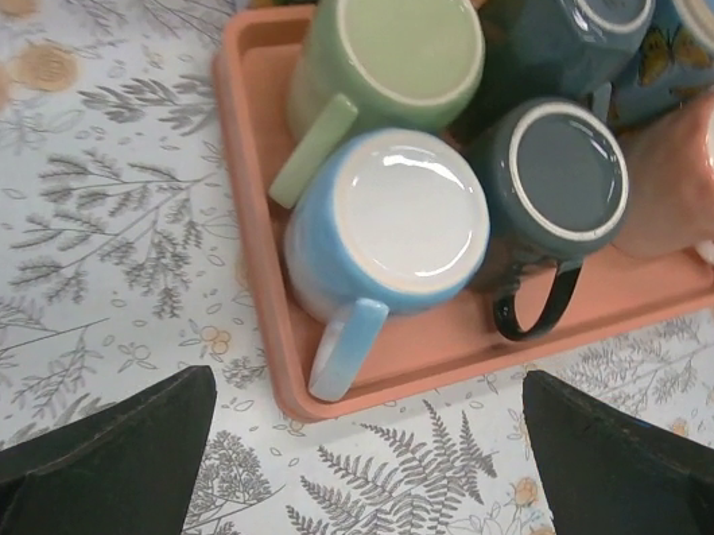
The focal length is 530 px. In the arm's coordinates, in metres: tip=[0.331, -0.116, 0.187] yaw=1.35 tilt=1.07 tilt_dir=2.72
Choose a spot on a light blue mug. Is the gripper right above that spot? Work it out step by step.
Light blue mug: at (387, 227)
Spot straight below the gripper: (282, 388)
Offset right in the picture ≈ 0.028 m
Offset up in the picture ≈ 0.066 m
Picture right, in the arm's axes = (cos(yaw), sin(yaw)) = (cos(1.35), sin(1.35)) = (0.219, 0.976)
Picture up, in the arm's axes = (-sin(yaw), cos(yaw)) = (-0.976, 0.219)
Move = offset right · picture right + offset up · picture up = 0.028 · (0.219, 0.976) + 0.066 · (-0.976, 0.219) = (-0.058, 0.042) m
New position = tip + move = (0.331, -0.116) + (-0.058, 0.042) = (0.273, -0.074) m
Distance to move = √((-0.058)² + 0.042²) = 0.072 m
Lined up (within 0.02 m)? 0.072 ≥ 0.02, so no
